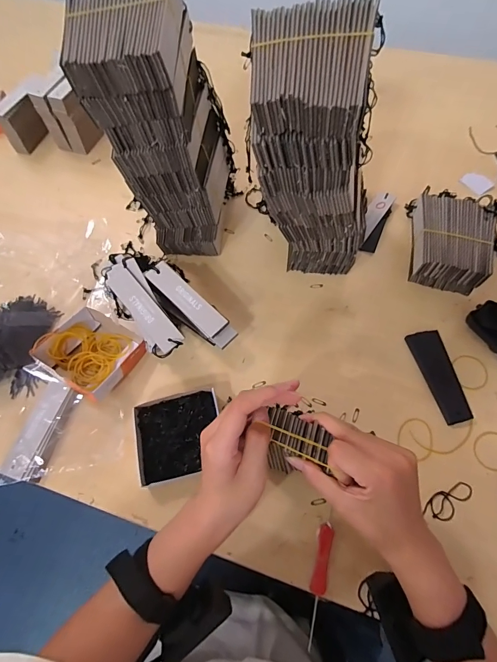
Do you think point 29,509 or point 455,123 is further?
point 29,509

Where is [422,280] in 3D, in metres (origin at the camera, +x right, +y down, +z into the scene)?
(0.263, -0.076, 0.528)

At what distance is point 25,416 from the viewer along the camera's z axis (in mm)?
444

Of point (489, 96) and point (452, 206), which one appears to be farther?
point (489, 96)

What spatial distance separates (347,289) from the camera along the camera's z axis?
1.756 ft

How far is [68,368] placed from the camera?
46.8 centimetres

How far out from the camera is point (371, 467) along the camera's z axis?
0.275 meters

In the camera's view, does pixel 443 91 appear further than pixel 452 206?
Yes

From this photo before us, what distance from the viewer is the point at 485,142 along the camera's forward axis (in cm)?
66.8

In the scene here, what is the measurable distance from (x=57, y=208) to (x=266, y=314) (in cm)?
42.3

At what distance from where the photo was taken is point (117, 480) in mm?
421

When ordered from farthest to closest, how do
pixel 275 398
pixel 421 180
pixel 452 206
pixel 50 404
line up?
pixel 421 180, pixel 452 206, pixel 50 404, pixel 275 398

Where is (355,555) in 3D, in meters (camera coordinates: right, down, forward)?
(0.117, 0.245, 0.383)

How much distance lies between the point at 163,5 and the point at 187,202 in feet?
0.652

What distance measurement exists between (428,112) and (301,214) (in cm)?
54.4

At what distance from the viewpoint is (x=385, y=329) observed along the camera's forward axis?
498 mm

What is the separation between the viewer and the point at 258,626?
1.394ft

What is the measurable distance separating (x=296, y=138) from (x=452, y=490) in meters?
0.418

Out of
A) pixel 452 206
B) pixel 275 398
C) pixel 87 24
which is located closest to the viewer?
pixel 275 398

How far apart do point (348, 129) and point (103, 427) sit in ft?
1.400

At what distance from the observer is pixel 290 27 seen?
323 millimetres

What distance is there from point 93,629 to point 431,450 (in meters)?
0.400

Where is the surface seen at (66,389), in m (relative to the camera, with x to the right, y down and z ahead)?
(-0.239, 0.077, 0.460)
